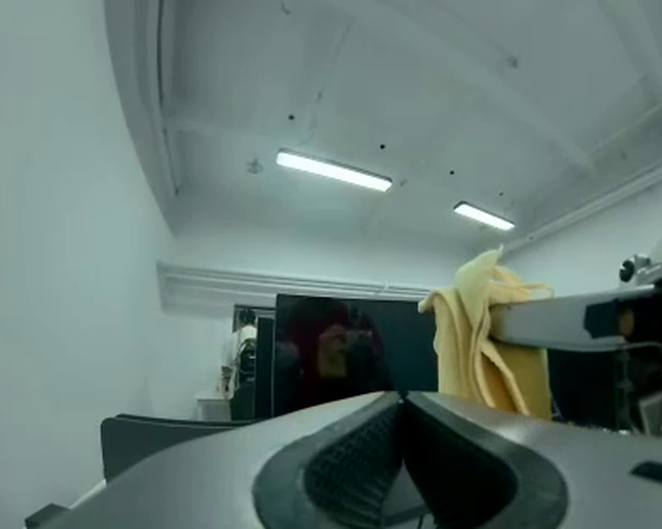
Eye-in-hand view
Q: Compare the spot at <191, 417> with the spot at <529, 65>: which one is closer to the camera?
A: The spot at <529, 65>
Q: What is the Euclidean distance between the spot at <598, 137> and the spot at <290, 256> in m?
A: Around 4.56 metres
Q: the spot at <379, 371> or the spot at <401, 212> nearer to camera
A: The spot at <379, 371>
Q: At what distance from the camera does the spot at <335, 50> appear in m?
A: Around 1.94 metres
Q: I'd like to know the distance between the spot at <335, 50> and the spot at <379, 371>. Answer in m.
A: Around 2.60 metres
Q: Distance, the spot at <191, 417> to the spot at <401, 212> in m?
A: Around 4.11 metres
